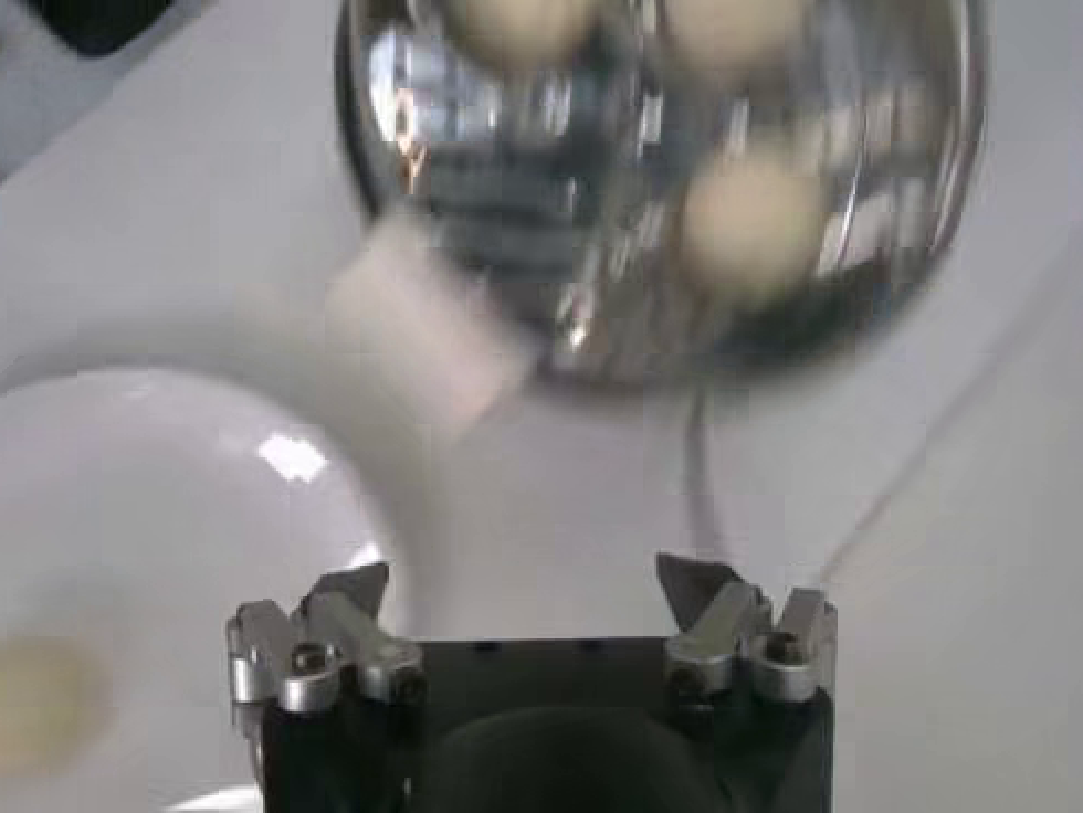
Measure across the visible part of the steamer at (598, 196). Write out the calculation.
True size: about 27.7 cm
Edge pixels: (359, 196), (964, 196)
Apparent size = 964 - 359 = 605 px
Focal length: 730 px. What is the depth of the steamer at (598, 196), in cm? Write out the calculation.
Depth = focal length * true size / apparent size = 730 * 27.7 / 605 = 33.4 cm
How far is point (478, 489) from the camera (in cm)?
50.7
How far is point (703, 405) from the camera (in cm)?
55.1
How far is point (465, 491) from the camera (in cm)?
50.5
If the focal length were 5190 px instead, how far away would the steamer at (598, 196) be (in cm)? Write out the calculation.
Depth = focal length * true size / apparent size = 5190 * 27.7 / 605 = 237.6 cm
